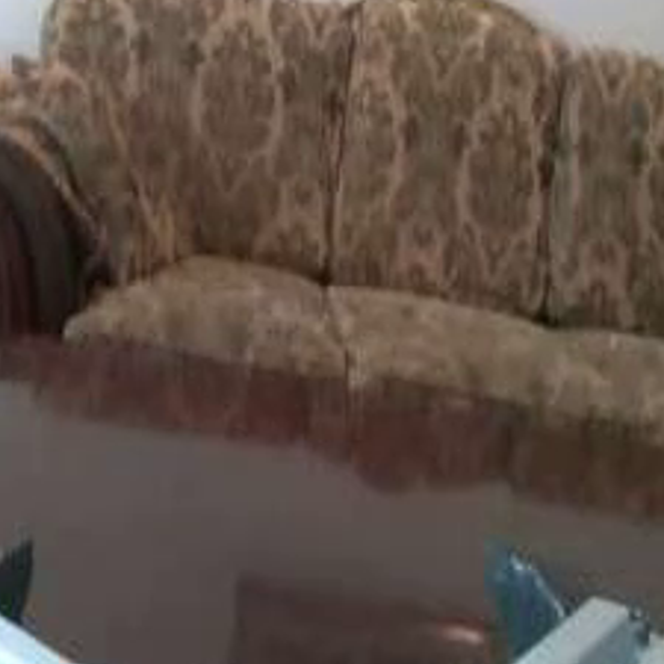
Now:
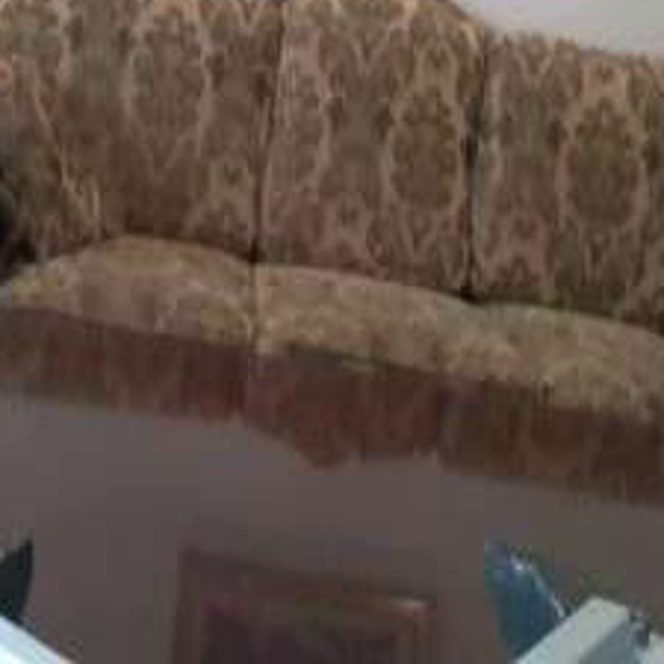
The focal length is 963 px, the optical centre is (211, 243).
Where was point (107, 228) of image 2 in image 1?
[179, 250]
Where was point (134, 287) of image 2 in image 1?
[219, 315]
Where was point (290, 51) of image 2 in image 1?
[362, 67]
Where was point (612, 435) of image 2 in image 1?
out of view
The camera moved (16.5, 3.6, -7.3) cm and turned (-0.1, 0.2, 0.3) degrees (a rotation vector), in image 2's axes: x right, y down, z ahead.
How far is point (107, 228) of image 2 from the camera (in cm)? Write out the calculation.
In image 1: (179, 250)
Lens distortion: small
With the camera's turn undone = (179, 250) rotated by (0.1, -0.2, -0.3) degrees = (176, 248)
Shift in x = 176 − 107 = 69 px
Pixels from centre = 176 − 211 = -35 px
Depth = (focal length × move right − pixels from centre × move ahead) / shift = (963 × 16.5 − (-35) × (-7.3)) / 69 = (15889.5 − 255.5) / 69 = 15634 / 69 = 226.6 cm
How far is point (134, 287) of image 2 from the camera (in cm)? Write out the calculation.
In image 1: (219, 315)
Lens distortion: small, but non-square pixels can throw off triangulation
Depth ≈ 194.8 cm
